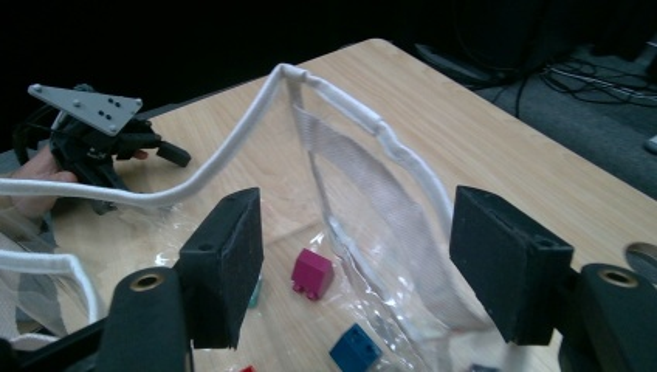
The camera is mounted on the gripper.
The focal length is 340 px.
Query: Which of the blue block at pixel (354,347) or the magenta block at pixel (310,273) has the larger y coordinate if y increases upward in the image?
Result: the magenta block
Query: Moving your eyes upward from the bottom of the picture, which do you hit first: the blue block at pixel (354,347) or the magenta block at pixel (310,273)?
Result: the blue block
